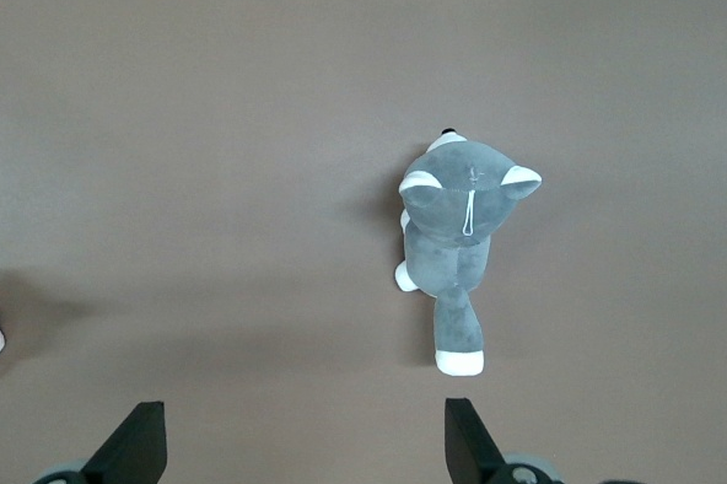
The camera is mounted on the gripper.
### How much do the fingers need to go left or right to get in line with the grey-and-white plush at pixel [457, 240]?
0.139m right.

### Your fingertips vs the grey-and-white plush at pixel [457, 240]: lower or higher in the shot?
Lower.

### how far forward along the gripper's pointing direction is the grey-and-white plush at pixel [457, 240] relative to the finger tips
0.333m.

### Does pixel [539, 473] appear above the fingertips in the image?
No.

